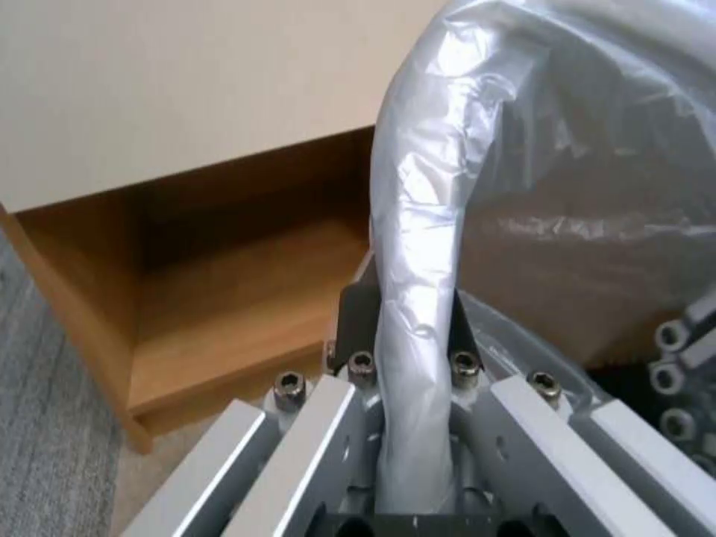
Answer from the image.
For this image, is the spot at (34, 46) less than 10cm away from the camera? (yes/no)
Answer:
no
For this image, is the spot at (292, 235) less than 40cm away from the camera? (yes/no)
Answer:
no
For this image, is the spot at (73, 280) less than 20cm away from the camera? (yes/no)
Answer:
no
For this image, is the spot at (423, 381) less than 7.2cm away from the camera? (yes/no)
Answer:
no
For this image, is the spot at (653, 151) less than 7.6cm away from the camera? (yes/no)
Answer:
no
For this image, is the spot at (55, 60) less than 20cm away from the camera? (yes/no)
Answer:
no
